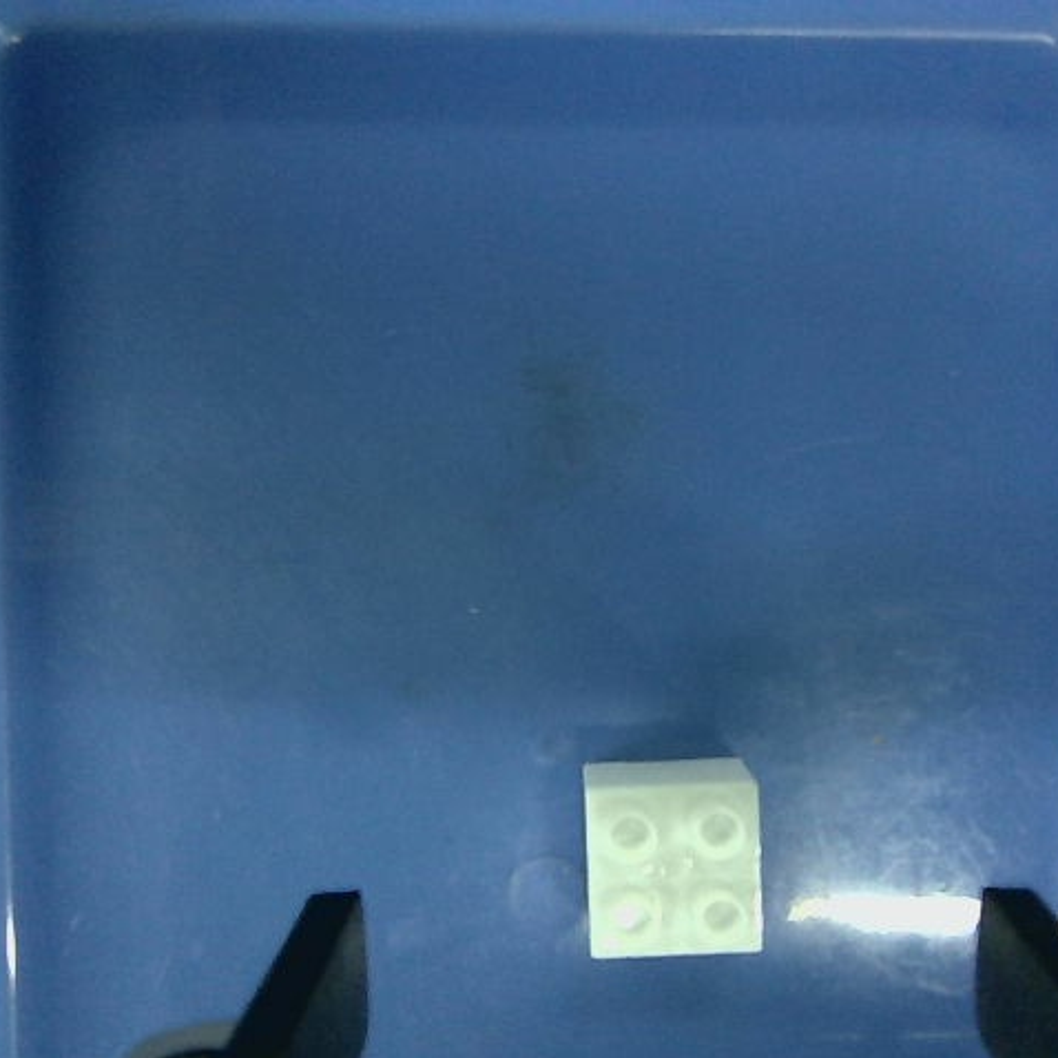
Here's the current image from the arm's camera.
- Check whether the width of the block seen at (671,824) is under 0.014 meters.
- no
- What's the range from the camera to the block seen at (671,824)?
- 7.8 inches
